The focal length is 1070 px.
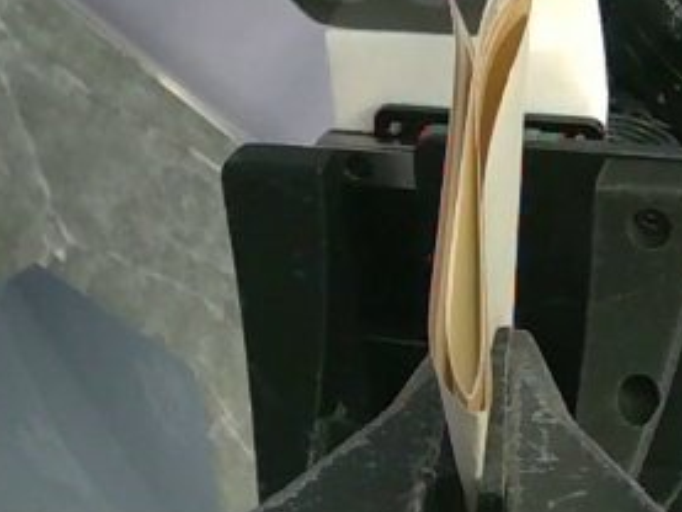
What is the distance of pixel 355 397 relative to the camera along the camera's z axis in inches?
8.75

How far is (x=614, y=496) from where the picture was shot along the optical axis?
85mm

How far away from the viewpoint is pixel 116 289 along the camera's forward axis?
718 mm

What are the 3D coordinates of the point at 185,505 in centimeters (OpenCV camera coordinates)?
(-8.6, 14.5, 64.9)

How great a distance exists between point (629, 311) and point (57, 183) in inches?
23.61

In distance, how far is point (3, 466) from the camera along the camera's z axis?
0.611 m

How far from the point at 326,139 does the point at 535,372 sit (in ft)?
0.400

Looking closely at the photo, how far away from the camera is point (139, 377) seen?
0.687 metres

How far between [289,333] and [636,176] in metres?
0.076

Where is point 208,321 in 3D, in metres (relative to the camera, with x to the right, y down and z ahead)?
(-0.084, 0.043, 0.741)

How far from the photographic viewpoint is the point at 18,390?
642 millimetres

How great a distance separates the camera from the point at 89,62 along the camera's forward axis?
835 mm

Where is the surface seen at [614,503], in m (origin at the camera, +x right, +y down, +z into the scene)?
(0.022, 0.020, 0.083)

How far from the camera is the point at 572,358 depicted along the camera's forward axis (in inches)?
8.07

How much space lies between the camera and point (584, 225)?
0.663 feet

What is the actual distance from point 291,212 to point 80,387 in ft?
1.559
